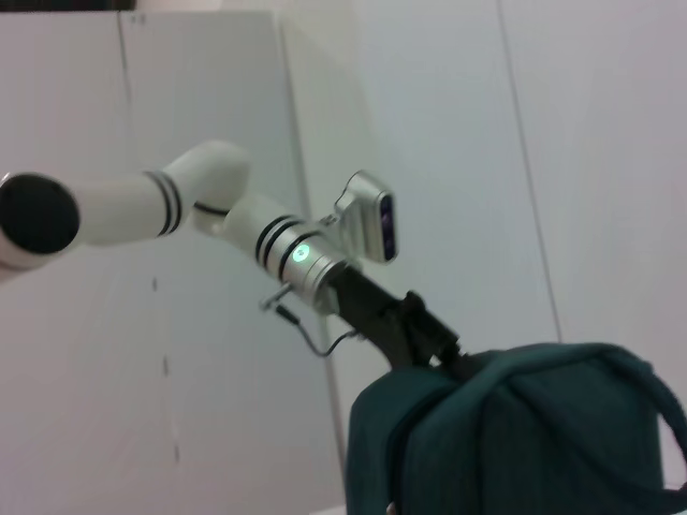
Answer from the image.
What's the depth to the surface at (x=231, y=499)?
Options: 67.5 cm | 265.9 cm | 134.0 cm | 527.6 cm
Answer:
134.0 cm
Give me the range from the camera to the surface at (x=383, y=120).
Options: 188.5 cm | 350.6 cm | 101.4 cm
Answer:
101.4 cm
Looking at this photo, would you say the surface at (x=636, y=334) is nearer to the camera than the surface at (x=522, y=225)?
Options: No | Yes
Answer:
Yes
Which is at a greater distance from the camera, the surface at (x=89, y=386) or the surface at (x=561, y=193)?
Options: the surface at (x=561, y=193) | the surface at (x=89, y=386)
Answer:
the surface at (x=89, y=386)
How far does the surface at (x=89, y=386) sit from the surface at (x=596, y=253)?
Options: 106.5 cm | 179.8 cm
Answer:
106.5 cm
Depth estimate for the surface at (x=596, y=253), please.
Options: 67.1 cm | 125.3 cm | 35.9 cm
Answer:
67.1 cm
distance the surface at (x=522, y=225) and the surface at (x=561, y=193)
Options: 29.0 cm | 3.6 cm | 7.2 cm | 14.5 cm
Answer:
7.2 cm
